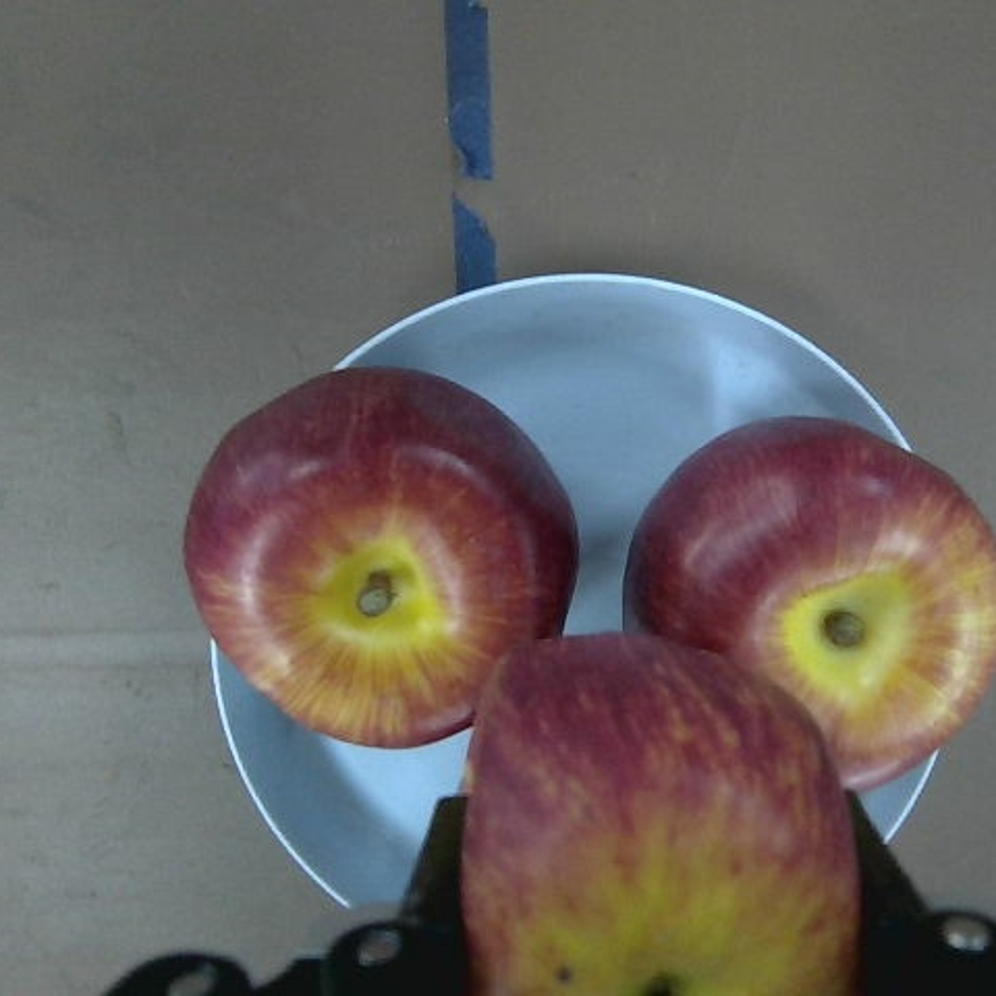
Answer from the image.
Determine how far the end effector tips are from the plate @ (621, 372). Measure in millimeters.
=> From the end effector fingertips to the plate it is 115 mm.
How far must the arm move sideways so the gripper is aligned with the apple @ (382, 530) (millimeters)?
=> The lateral move that lines the hand up with the apple @ (382, 530) is 47 mm left.
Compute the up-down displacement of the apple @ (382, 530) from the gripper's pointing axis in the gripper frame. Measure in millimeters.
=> According to the wrist camera, the apple @ (382, 530) sits relative to the claw's center line at 52 mm up.
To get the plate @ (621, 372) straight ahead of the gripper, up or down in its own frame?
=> For pointing at the plate @ (621, 372), the required vertical shift in the end effector's frame is up.
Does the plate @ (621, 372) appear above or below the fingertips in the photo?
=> The plate @ (621, 372) appears above the fingertips in the photo.
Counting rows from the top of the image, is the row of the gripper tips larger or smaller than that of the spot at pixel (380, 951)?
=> The row number is smaller for the gripper tips.
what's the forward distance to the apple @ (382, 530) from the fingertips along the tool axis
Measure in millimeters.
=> Moving straight along its axis, the tool tip reaches the level of the apple @ (382, 530) after 19 mm.
